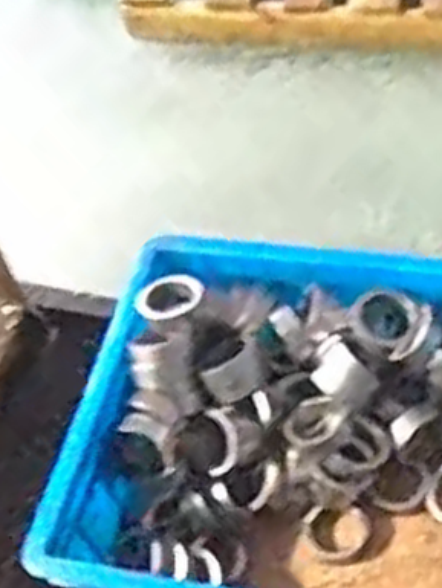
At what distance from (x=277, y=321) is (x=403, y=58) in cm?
130.8

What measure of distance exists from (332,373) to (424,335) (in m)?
0.07

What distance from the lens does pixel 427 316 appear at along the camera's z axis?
0.74 m

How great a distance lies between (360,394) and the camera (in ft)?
2.38

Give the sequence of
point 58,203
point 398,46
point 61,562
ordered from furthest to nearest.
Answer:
point 398,46
point 58,203
point 61,562

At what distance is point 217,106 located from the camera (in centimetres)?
213.6

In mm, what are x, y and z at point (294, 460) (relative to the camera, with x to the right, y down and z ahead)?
(50, 115, 756)

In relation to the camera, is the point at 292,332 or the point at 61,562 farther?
the point at 292,332

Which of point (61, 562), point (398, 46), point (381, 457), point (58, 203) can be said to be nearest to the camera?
point (61, 562)

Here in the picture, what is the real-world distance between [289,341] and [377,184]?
1343 millimetres

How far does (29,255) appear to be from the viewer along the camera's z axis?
5.367ft

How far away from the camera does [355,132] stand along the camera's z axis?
6.712ft

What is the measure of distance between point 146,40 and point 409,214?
1.963 ft

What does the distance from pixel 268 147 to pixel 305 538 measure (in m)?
1.44

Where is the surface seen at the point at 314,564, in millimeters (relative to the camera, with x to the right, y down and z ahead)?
(65, 188, 761)

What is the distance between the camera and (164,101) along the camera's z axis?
2.16 metres

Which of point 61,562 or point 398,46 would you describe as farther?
point 398,46

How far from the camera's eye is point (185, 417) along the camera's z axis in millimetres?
754

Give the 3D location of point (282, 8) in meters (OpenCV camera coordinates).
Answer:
(0.113, -0.523, 2.053)

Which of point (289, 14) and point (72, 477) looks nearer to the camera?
point (72, 477)

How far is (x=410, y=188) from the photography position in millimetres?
2023

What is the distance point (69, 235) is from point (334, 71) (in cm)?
67.3

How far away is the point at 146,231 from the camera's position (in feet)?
5.25
